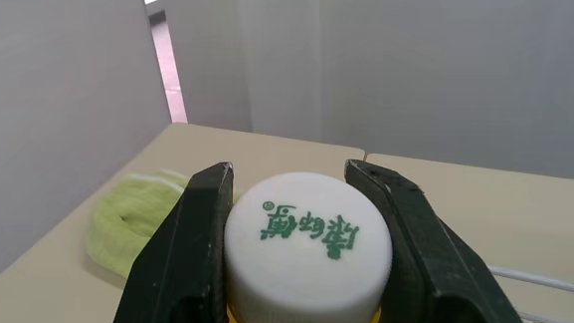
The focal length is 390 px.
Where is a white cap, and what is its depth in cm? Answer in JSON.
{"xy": [309, 254], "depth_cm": 6.8}
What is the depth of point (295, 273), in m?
0.065
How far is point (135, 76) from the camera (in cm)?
77.8
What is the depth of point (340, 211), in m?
0.074
